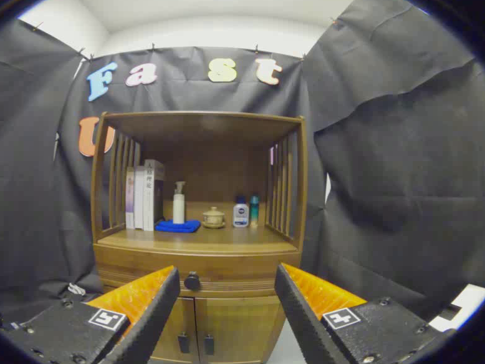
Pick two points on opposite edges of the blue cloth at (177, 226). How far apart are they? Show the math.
True size ~ 15.2 cm
Edges: (155, 226), (199, 226)
Apparent size = 199 - 155 = 44 px
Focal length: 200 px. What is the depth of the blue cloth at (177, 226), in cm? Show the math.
Distance from the camera = focal length * true size / apparent size = 200 * 15.2 / 44 = 69.1 cm
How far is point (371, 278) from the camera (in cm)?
59.7
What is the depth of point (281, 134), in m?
0.599
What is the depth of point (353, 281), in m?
0.696
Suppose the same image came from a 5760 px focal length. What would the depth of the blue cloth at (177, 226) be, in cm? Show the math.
Distance from the camera = focal length * true size / apparent size = 5760 * 15.2 / 44 = 1989.8 cm
